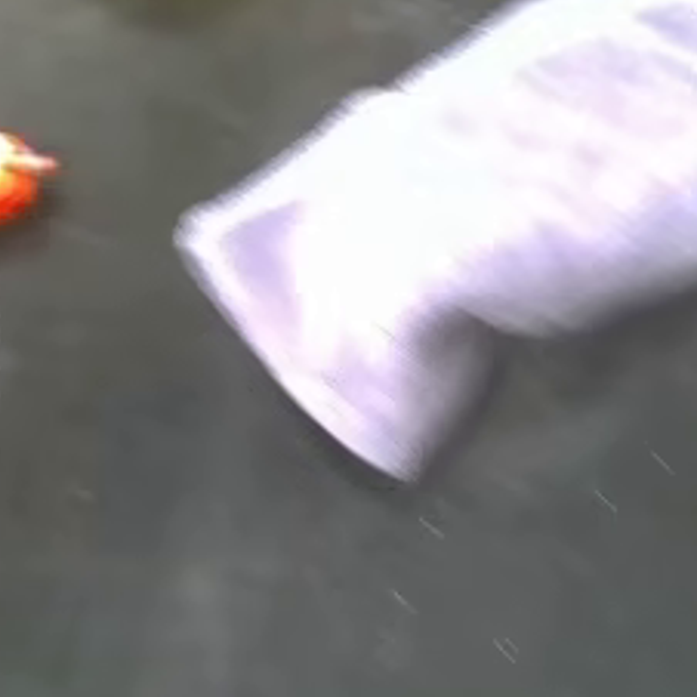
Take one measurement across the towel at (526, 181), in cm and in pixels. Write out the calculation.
Actual size ~ 8.8 cm
Edge pixels: (445, 49), (610, 317)
Apparent size = sqrt((610 - 445)**2 + (317 - 49)**2) = 315 px
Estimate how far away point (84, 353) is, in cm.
30.2
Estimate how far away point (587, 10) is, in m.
0.282
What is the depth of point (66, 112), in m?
0.329
